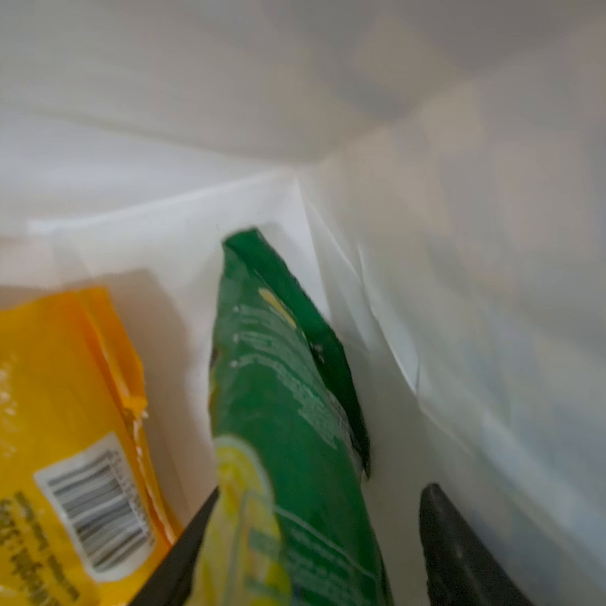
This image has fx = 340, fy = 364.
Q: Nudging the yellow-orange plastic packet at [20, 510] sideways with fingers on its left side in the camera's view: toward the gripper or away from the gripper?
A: Toward the gripper.
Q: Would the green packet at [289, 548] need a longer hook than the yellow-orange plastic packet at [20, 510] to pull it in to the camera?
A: No.
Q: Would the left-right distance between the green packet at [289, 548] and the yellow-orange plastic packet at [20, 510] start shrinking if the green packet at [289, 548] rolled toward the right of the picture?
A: No.
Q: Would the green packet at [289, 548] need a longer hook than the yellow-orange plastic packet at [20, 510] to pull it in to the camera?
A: No.
